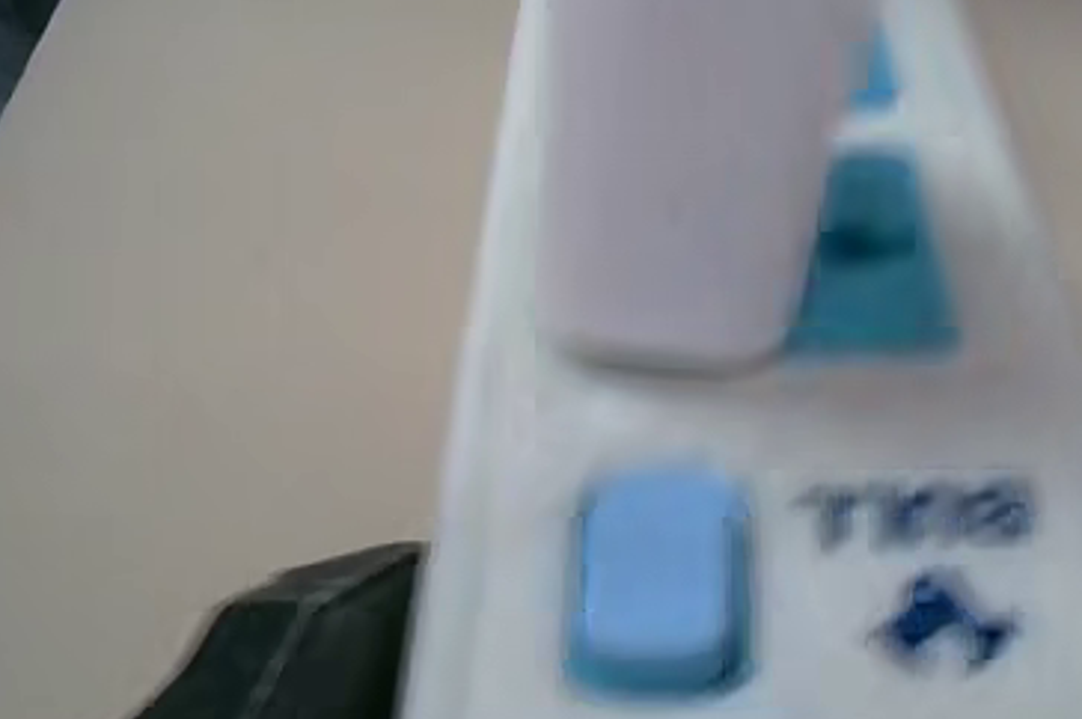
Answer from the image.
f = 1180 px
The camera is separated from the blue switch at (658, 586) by 8 cm.
